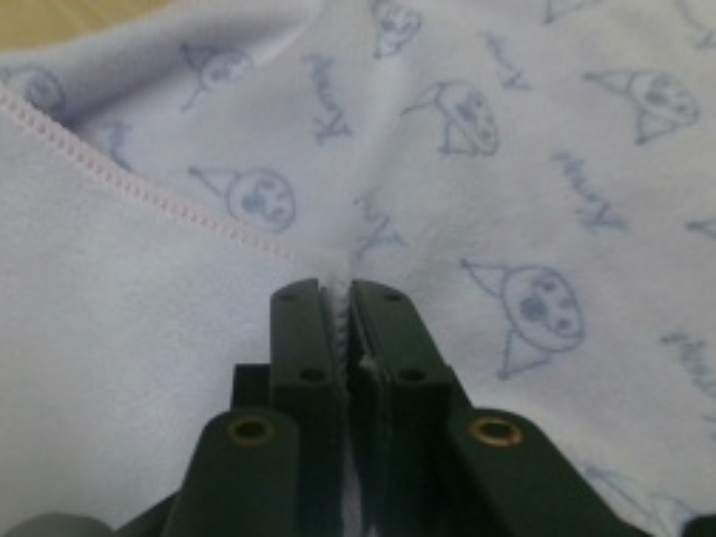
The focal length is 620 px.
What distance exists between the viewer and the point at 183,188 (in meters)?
0.160

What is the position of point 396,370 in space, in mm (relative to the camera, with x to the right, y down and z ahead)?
(5, 13, 80)

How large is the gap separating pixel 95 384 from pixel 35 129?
0.077m

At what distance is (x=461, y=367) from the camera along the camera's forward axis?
0.136 metres

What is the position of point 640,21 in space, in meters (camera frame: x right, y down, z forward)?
(0.085, -0.075, 0.202)

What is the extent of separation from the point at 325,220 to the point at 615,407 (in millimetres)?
77

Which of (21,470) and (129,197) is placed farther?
(129,197)

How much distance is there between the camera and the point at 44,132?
15.8cm

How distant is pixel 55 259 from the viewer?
5.63 inches

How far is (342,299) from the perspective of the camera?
12.1 cm

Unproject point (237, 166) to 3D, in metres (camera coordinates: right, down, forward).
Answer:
(-0.032, -0.027, 0.163)

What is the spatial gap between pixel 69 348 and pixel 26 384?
0.012 meters

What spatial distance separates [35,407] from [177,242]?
4.8 centimetres

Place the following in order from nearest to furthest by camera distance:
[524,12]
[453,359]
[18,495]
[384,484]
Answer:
[384,484] → [18,495] → [453,359] → [524,12]

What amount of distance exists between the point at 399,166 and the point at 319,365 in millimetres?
94

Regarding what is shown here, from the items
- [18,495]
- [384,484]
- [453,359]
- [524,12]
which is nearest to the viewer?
[384,484]

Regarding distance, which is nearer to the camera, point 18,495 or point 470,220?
point 18,495

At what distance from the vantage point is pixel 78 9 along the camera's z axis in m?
0.199

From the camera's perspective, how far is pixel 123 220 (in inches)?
5.84

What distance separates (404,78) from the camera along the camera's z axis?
181 mm

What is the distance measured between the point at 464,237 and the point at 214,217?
0.200 feet

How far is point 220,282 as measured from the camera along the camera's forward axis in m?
0.134

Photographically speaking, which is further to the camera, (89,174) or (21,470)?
(89,174)
